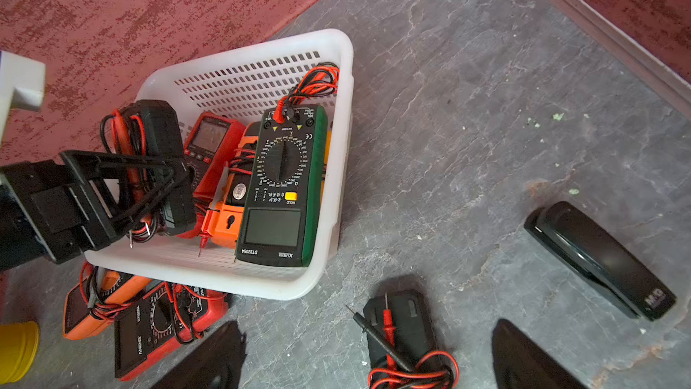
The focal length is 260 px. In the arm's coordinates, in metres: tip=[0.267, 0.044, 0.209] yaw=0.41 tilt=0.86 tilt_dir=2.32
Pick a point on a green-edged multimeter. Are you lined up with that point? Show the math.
Green-edged multimeter: at (282, 187)
Going straight down, the gripper lands at: (431, 305)
Gap right in the image ≈ -0.139 m
Gap up in the image ≈ 0.109 m
Image right, in the arm's axes = (cos(yaw), sin(yaw)) = (cos(0.41), sin(0.41)) = (0.917, 0.399)
Image up, in the arm's axes = (-sin(yaw), cos(yaw)) = (-0.399, 0.917)
Move = gap right × image right + gap up × image up = -0.139 × (0.917, 0.399) + 0.109 × (-0.399, 0.917) = (-0.171, 0.044) m
New position = tip + move = (0.267, 0.044) + (-0.171, 0.044) = (0.096, 0.088) m
Distance to move = √((-0.171)² + 0.044²) = 0.177 m
Lined up (within 0.02 m)? 0.177 ≥ 0.02, so no
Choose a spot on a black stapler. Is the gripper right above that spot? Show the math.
Black stapler: at (600, 259)
Going straight down, the gripper lands at: (431, 305)
Gap right in the image ≈ 0.139 m
Gap up in the image ≈ 0.038 m
Image right, in the arm's axes = (cos(yaw), sin(yaw)) = (cos(0.41), sin(0.41)) = (0.917, 0.399)
Image up, in the arm's axes = (-sin(yaw), cos(yaw)) = (-0.399, 0.917)
Move = gap right × image right + gap up × image up = 0.139 × (0.917, 0.399) + 0.038 × (-0.399, 0.917) = (0.112, 0.090) m
New position = tip + move = (0.267, 0.044) + (0.112, 0.090) = (0.379, 0.134) m
Distance to move = √(0.112² + 0.090²) = 0.144 m
Lined up (within 0.02 m)? 0.144 ≥ 0.02, so no
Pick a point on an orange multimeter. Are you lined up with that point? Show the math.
Orange multimeter: at (216, 219)
Going straight down, the gripper lands at: (431, 305)
Gap right in the image ≈ -0.253 m
Gap up in the image ≈ 0.089 m
Image right, in the arm's axes = (cos(yaw), sin(yaw)) = (cos(0.41), sin(0.41)) = (0.917, 0.399)
Image up, in the arm's axes = (-sin(yaw), cos(yaw)) = (-0.399, 0.917)
Move = gap right × image right + gap up × image up = -0.253 × (0.917, 0.399) + 0.089 × (-0.399, 0.917) = (-0.268, -0.019) m
New position = tip + move = (0.267, 0.044) + (-0.268, -0.019) = (-0.001, 0.025) m
Distance to move = √((-0.268)² + (-0.019)²) = 0.269 m
Lined up (within 0.02 m)? 0.269 ≥ 0.02, so no
